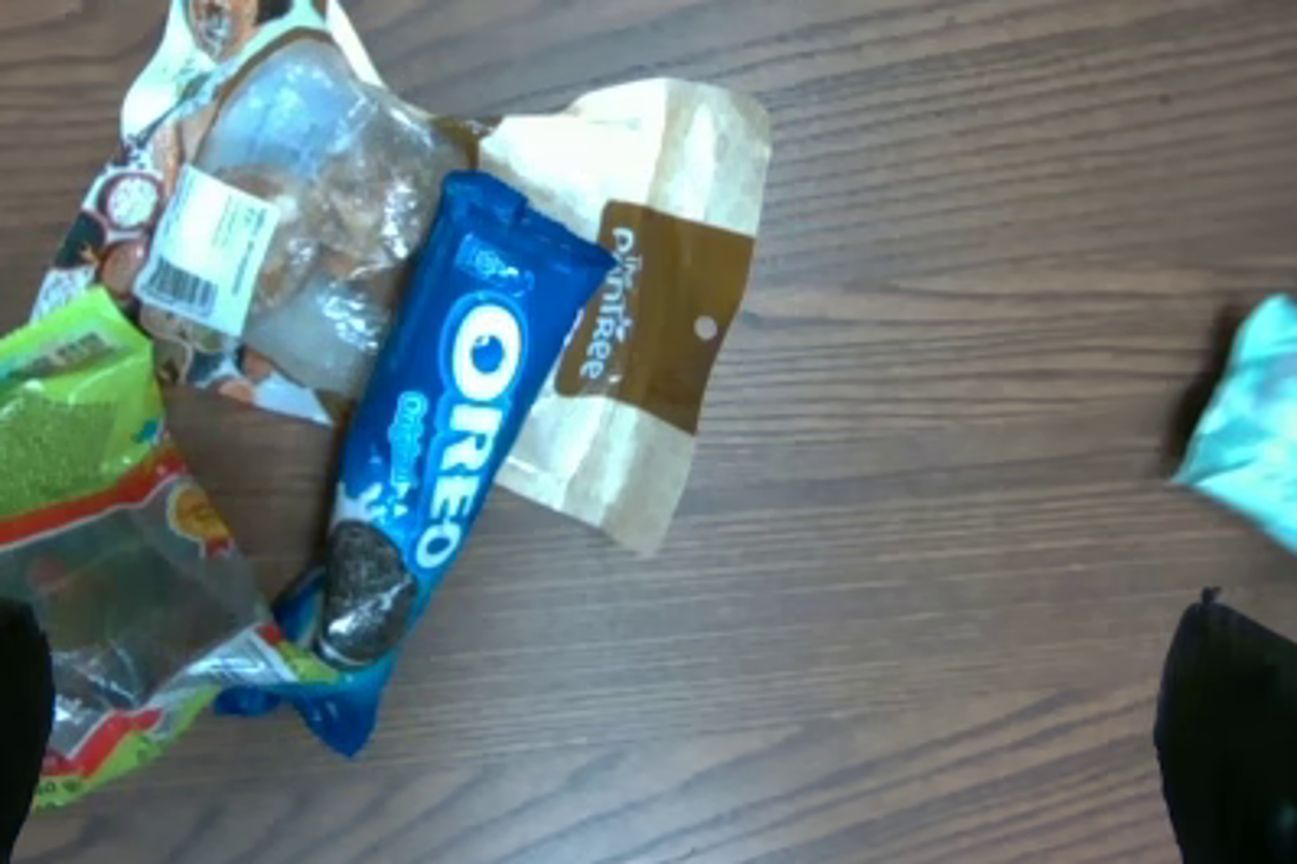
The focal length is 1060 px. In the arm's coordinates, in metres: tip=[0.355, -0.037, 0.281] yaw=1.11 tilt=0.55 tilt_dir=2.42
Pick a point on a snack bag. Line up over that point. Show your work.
Snack bag: pixel (11, 493)
Where the gripper would land: (465, 453)
Gap right in the image ≈ -0.132 m
Gap up in the image ≈ -0.013 m
Image right, in the arm's axes = (cos(yaw), sin(yaw)) = (cos(1.11), sin(1.11)) = (0.445, 0.896)
Image up, in the arm's axes = (-sin(yaw), cos(yaw)) = (-0.896, 0.445)
Move = gap right × image right + gap up × image up = -0.132 × (0.445, 0.896) + (-0.013) × (-0.896, 0.445) = (-0.047, -0.124) m
Goal = tip + move = (0.355, -0.037) + (-0.047, -0.124) = (0.308, -0.161) m
Distance to move = √((-0.047)² + (-0.124)²) = 0.133 m
Lined up before moving (within 0.02 m)? 0.133 ≥ 0.02, so no
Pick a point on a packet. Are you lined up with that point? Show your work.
Packet: pixel (1292, 432)
Where the gripper would land: (465, 453)
Gap right in the image ≈ 0.312 m
Gap up in the image ≈ 0.005 m
Image right, in the arm's axes = (cos(yaw), sin(yaw)) = (cos(1.11), sin(1.11)) = (0.445, 0.896)
Image up, in the arm's axes = (-sin(yaw), cos(yaw)) = (-0.896, 0.445)
Move = gap right × image right + gap up × image up = 0.312 × (0.445, 0.896) + 0.005 × (-0.896, 0.445) = (0.134, 0.282) m
Goal = tip + move = (0.355, -0.037) + (0.134, 0.282) = (0.489, 0.245) m
Distance to move = √(0.134² + 0.282²) = 0.312 m
Lined up (within 0.02 m)? 0.312 ≥ 0.02, so no
